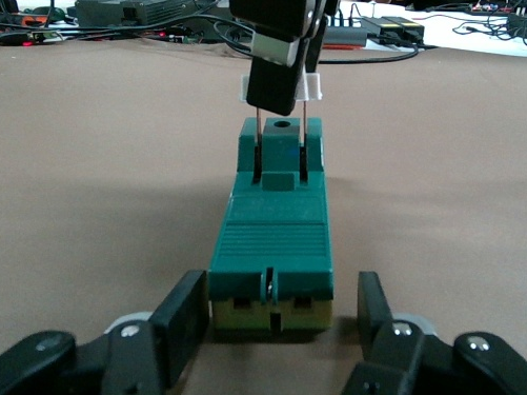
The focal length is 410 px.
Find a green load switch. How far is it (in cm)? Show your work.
Location: (270, 240)
Endpoints: (221, 225), (329, 225)
Size in the image = 329 - 221 = 108 px
Real size ~ 4.2 cm
Depth = focal length * real size / size in the image = 410 * 4.2 / 108 = 15.9 cm
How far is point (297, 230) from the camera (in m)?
0.158
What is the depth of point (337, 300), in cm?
16.6
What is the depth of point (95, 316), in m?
0.155
